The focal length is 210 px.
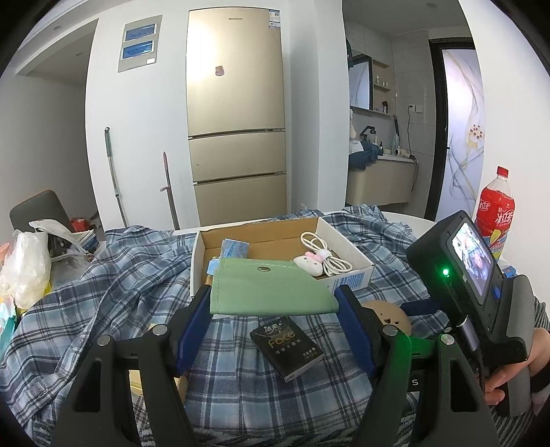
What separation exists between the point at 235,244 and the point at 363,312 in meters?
0.24

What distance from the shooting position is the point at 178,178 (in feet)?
4.78

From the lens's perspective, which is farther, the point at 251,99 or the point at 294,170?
the point at 294,170

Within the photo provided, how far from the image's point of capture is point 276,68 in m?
0.89

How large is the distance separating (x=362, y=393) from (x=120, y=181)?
1.81 m

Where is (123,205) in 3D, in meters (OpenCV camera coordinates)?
(-1.214, -0.217, 1.369)

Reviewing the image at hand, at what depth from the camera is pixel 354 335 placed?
8.0 centimetres

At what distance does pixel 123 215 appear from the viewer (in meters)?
1.39

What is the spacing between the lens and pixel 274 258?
1.181 feet

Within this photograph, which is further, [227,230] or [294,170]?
[294,170]

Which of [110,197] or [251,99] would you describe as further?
[110,197]

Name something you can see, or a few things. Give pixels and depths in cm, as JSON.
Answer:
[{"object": "green pouch", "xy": [268, 287], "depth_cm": 11.7}]

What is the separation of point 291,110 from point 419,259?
1.71 meters

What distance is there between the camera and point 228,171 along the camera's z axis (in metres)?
1.07

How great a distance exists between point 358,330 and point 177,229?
1.39m

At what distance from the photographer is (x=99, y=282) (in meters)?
0.24

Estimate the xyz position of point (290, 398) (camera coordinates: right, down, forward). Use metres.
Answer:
(0.014, 0.150, 0.147)

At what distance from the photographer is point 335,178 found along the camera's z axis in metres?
1.38
